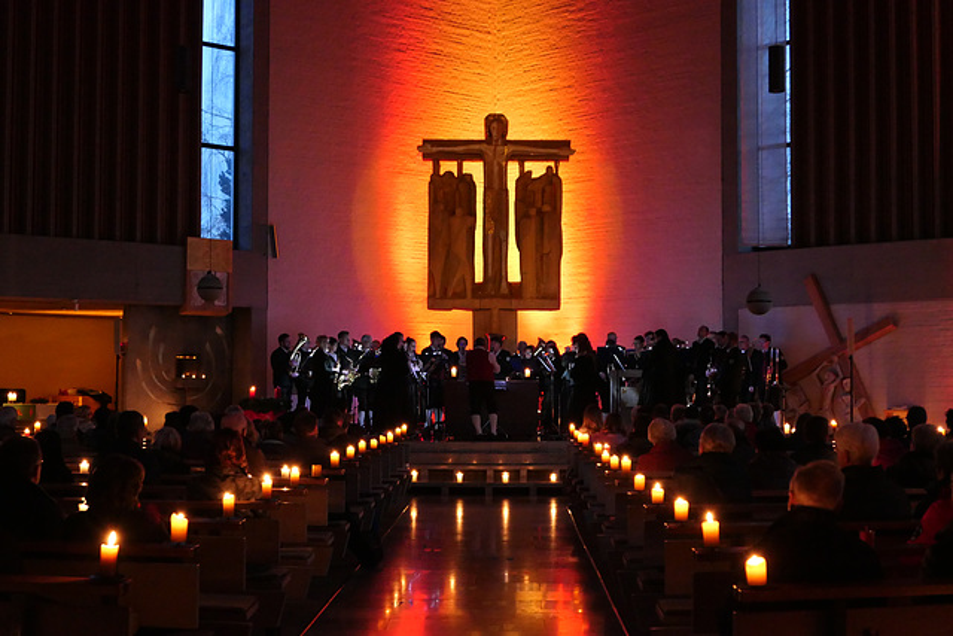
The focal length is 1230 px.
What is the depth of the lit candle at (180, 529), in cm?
465.6
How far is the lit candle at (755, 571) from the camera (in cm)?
358.4
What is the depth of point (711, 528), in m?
4.56
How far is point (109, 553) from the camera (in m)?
3.87
